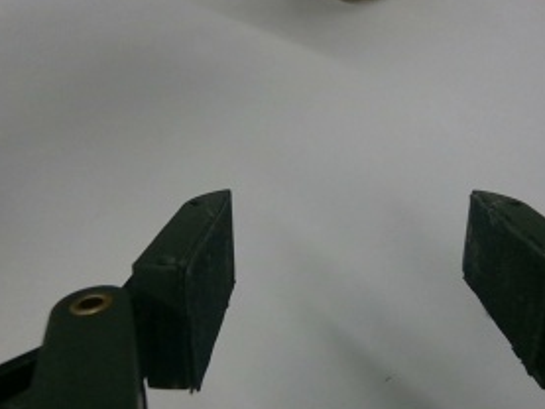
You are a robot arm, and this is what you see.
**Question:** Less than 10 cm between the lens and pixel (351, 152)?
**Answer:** No.

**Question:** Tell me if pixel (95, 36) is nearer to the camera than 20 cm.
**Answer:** No.

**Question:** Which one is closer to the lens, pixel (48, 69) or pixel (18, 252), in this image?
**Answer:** Pixel (18, 252).

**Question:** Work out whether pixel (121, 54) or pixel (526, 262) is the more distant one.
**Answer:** Pixel (121, 54).

